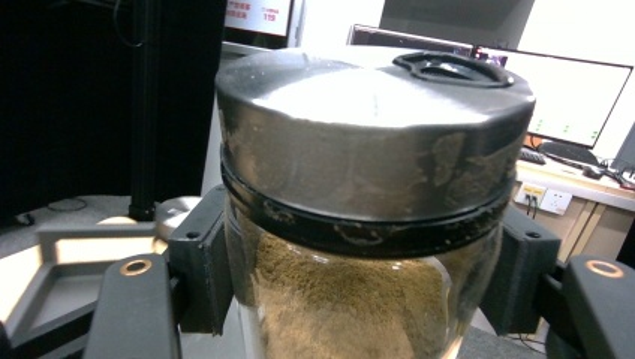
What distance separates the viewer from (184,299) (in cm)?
7.2

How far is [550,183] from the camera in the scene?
4.038ft

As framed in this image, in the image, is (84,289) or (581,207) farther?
(581,207)

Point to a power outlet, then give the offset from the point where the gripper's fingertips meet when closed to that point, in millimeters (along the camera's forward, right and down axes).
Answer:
(556, 201), offset (1124, 906, 75)

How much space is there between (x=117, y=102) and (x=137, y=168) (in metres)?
0.307

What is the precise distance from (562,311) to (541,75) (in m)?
1.764

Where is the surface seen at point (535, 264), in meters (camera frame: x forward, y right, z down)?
(0.072, 0.048, 0.019)

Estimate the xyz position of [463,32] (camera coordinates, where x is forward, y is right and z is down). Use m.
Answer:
(1.949, 0.881, -0.891)

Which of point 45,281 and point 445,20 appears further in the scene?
point 445,20

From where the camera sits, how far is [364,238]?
0.053 m

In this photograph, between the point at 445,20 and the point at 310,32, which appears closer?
the point at 310,32

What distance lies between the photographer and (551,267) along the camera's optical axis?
73mm

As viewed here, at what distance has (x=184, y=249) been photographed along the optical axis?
7.1cm

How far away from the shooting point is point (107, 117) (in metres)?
1.459

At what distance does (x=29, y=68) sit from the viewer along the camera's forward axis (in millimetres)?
1198

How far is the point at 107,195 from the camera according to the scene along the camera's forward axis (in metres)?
1.608

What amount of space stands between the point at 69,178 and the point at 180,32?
825 millimetres

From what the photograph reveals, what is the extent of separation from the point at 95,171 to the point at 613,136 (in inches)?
94.23
